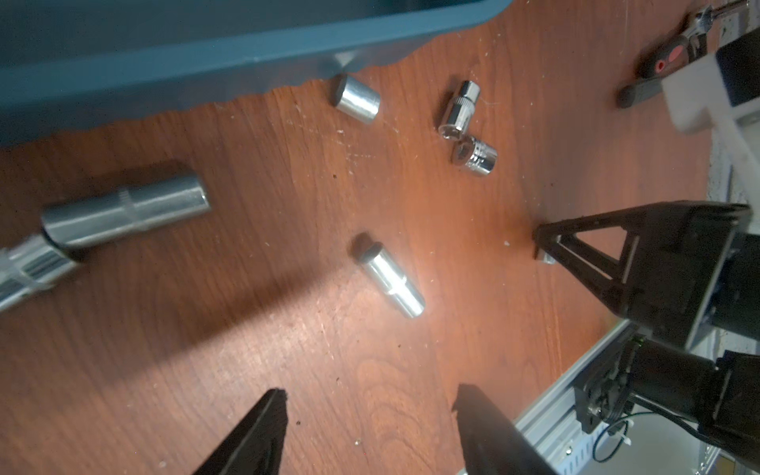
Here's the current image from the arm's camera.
- Would you need to slide right to line up with the stepped socket at x=393, y=280?
- yes
- how should u move the fingers to reach the knurled chrome socket at x=457, y=110 (side, height, depth)
I need it in cm.
- right: 4.9 centimetres, up: 8.1 centimetres, forward: 11.3 centimetres
- How far in the gripper's pointing direction does the squat chrome socket at x=475, y=156 lie beyond the fingertips? I need it in cm.
- 10.9 centimetres
- Are the gripper and the squat chrome socket at x=475, y=156 aligned to within 4 centimetres?
- no
- What's the distance to the stepped socket at x=393, y=280 from the camera position? I need it in cm.
- 15.3 centimetres
- What's the approach-axis offset to the stubby socket at x=358, y=95 from the fingertips? I need it in cm.
- 8.6 centimetres
